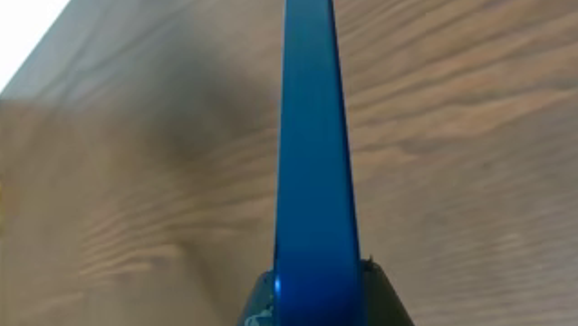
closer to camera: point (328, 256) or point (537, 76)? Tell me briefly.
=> I'd say point (328, 256).
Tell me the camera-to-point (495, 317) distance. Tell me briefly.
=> It's about 0.290 m away.
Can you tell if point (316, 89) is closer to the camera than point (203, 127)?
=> Yep.
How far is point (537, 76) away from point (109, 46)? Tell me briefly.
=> Somewhere around 0.477 m.
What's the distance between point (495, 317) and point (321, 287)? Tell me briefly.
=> My estimate is 0.247 m.
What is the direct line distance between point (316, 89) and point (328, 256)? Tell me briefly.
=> I'd say 0.029 m.
